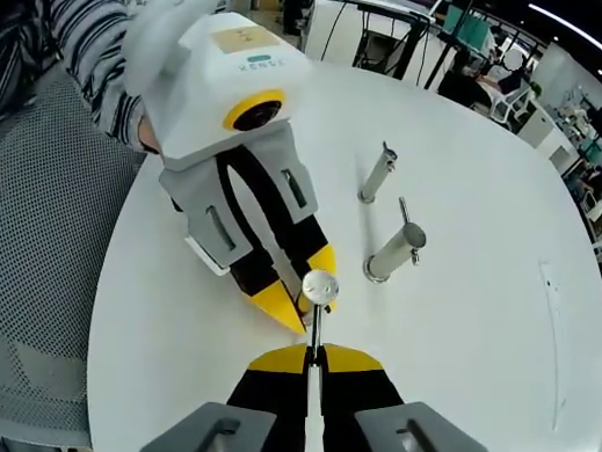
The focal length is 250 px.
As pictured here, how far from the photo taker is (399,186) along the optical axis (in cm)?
26.4

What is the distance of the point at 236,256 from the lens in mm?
129

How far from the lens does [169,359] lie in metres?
0.141

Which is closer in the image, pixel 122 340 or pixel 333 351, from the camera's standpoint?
pixel 333 351

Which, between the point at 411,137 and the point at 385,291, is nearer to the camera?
the point at 385,291

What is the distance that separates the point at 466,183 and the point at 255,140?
1.034 feet

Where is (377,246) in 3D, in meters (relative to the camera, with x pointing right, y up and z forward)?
(0.070, -0.018, 0.218)

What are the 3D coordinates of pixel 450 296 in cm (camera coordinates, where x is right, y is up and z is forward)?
(14.7, -6.7, 20.2)

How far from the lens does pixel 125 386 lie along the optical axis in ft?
0.393

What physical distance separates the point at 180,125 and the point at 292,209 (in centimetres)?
8.9

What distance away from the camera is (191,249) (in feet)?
0.618

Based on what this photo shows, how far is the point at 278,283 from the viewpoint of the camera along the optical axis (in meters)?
0.139

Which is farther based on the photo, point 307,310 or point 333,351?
point 307,310

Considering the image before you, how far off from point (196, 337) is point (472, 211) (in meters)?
0.342

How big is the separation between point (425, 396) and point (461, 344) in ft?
0.207

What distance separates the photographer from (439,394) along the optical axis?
15.0cm

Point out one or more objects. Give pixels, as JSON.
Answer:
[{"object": "cotter pin", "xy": [314, 325]}]

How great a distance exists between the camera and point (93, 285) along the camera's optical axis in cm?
17.4
